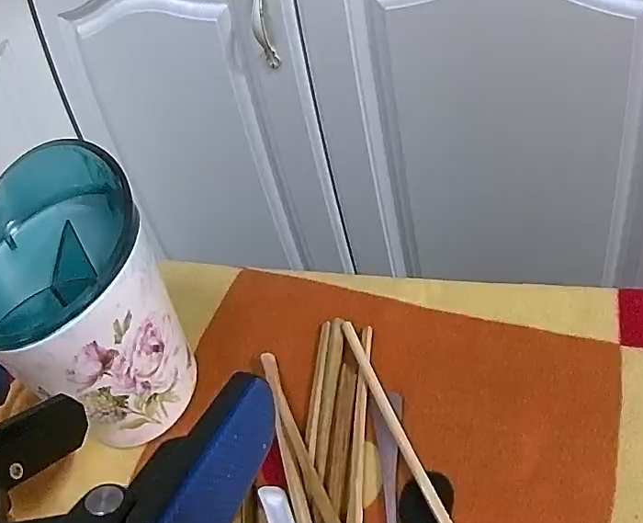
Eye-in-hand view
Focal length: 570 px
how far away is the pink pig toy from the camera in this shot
Can't see any pink pig toy
